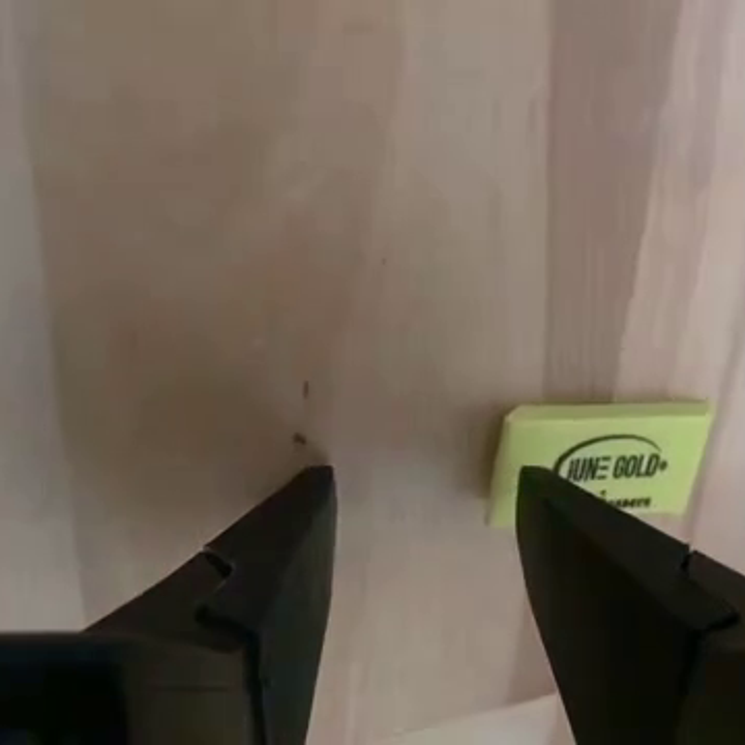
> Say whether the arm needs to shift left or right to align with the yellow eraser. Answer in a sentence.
The side of the gripper that the yellow eraser is on is the right.
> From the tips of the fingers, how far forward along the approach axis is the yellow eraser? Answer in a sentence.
Projected onto the approach axis, the distance from the fingertips to the yellow eraser comes to 1.1cm.
